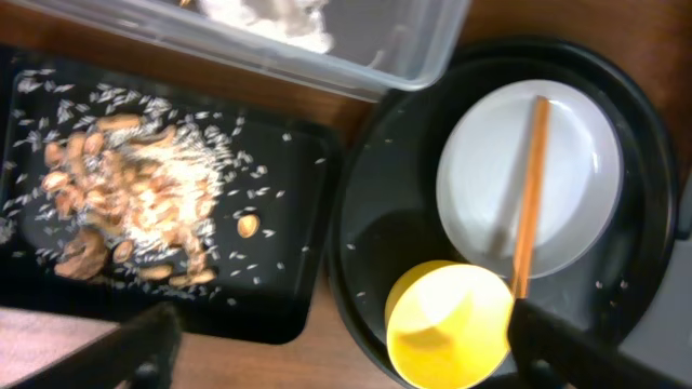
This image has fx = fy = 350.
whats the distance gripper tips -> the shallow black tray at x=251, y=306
about 256 millimeters

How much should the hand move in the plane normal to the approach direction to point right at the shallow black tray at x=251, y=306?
88 millimeters left; 164 millimeters down

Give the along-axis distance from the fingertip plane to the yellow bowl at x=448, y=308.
about 195 millimeters

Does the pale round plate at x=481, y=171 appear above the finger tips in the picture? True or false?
true

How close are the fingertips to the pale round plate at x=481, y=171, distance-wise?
about 280 millimeters

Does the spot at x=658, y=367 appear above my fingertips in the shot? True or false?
false

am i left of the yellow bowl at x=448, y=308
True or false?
true

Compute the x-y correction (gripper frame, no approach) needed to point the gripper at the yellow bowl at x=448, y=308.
102 millimeters right; 184 millimeters down

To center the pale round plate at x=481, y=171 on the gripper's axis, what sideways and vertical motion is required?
130 millimeters right; 55 millimeters down

